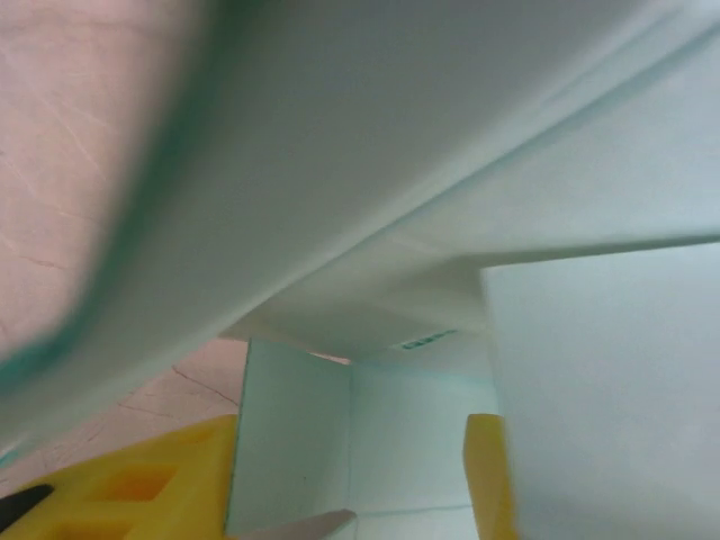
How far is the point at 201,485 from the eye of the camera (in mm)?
67

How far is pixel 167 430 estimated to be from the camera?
12.8 cm

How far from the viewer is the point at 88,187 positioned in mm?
135

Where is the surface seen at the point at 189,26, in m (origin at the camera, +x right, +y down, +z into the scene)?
(-0.063, -0.094, 0.169)

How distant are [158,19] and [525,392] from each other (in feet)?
0.586

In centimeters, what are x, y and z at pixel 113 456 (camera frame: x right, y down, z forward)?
(-4.0, 3.0, 7.2)

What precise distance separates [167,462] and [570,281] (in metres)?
0.070

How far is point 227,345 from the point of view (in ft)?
0.470

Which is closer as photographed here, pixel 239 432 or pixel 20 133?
pixel 239 432

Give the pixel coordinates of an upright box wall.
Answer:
(293, 440)

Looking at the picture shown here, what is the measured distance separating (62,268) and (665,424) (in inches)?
5.64

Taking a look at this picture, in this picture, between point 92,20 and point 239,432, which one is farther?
point 92,20

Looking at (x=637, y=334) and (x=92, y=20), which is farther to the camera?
(x=92, y=20)

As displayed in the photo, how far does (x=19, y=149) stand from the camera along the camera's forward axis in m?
0.128

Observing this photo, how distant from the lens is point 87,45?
0.147 meters

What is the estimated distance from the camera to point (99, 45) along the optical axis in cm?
14.9

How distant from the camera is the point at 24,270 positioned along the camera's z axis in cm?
12.1
